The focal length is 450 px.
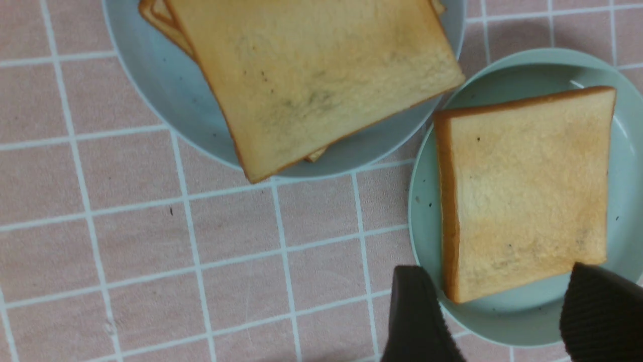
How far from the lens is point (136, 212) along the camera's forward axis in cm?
23.8

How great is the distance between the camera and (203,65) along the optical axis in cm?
19.2

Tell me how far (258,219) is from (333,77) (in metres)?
0.094

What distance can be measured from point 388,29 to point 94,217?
0.174 m

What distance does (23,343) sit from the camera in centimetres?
22.9

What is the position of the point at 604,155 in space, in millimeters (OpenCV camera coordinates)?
(176, -19, 287)

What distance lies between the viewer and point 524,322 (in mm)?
302

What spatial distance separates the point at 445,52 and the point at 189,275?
0.177m

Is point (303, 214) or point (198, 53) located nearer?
point (198, 53)

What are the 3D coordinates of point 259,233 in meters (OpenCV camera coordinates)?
(-0.037, 0.026, 0.257)

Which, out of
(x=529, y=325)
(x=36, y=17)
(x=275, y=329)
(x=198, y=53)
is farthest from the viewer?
(x=529, y=325)

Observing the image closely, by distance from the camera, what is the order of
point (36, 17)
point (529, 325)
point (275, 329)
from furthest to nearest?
1. point (529, 325)
2. point (275, 329)
3. point (36, 17)

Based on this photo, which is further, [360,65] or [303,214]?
[303,214]

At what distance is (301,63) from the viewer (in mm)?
202

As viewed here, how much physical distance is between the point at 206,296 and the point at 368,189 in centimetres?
11.1

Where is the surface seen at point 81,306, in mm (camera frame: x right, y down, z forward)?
(-125, 62, 235)

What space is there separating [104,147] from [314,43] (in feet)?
0.392

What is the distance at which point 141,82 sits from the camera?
0.221 meters

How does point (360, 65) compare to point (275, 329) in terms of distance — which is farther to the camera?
point (275, 329)

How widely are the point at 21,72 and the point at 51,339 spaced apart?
0.439 ft

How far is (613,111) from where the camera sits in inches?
11.18

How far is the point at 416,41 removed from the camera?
0.716 ft

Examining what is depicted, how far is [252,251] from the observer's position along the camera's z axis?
25.6cm
